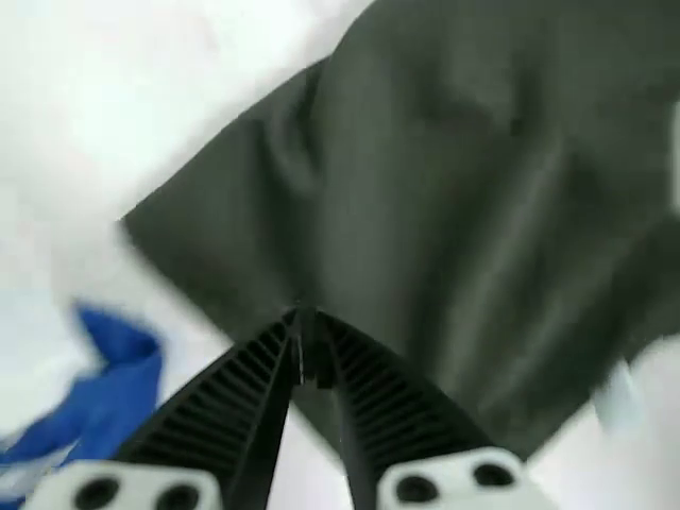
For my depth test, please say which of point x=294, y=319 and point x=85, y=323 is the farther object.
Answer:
point x=85, y=323
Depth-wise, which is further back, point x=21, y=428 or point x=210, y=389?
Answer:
point x=21, y=428
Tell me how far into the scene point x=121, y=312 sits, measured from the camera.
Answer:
17.3 cm
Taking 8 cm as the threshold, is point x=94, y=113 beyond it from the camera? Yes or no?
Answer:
yes
